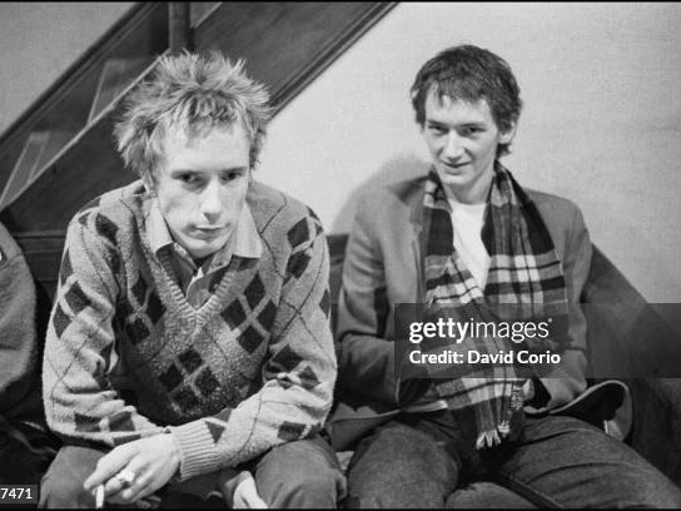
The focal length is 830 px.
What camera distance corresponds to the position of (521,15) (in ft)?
5.02

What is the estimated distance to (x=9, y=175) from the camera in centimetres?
159

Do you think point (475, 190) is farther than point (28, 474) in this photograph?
Yes

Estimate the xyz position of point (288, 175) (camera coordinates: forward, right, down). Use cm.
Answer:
(155, -10, -15)

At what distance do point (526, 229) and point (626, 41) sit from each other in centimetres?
38

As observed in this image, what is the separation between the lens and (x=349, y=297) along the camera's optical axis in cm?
162

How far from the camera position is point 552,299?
60.0 inches

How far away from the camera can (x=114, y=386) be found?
138 cm

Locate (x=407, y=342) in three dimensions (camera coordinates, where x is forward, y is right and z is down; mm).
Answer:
(1454, 118, 153)

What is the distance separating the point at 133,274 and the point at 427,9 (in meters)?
0.77

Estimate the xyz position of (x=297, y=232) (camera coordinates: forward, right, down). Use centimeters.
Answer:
(141, -7, -4)

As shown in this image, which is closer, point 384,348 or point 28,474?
point 28,474

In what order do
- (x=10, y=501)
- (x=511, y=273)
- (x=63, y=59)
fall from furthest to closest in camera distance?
(x=63, y=59) > (x=511, y=273) > (x=10, y=501)

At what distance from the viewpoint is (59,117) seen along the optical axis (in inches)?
73.5

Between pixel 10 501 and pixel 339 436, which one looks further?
pixel 339 436

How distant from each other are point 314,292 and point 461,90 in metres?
0.44

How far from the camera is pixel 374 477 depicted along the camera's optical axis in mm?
1353

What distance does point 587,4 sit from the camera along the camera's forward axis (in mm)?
1555

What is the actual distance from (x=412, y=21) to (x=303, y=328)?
2.06ft

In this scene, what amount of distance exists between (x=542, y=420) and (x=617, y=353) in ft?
0.60

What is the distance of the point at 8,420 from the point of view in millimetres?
1391

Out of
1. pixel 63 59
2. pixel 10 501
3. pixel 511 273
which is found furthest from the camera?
pixel 63 59

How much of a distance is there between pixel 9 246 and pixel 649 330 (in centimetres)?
113
